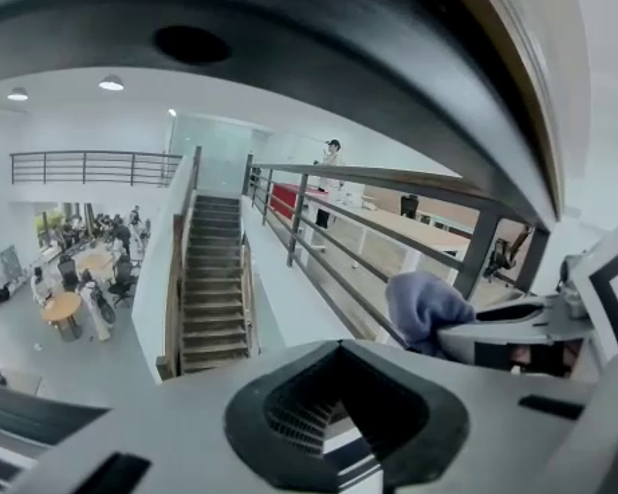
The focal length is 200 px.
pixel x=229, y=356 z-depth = 353 centimetres.
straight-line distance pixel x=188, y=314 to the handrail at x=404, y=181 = 433 centimetres.
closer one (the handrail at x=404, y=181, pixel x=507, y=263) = The handrail at x=404, y=181.
